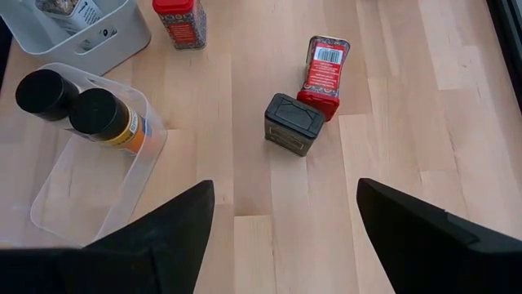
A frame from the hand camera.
Splitting the image down the middle and listing items per half, on which half's list, left or right, does the seasoning jar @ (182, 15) not appear? -> right
Would a sideways shift to the camera's left take the gripper toward or away from the seasoning jar? -> toward
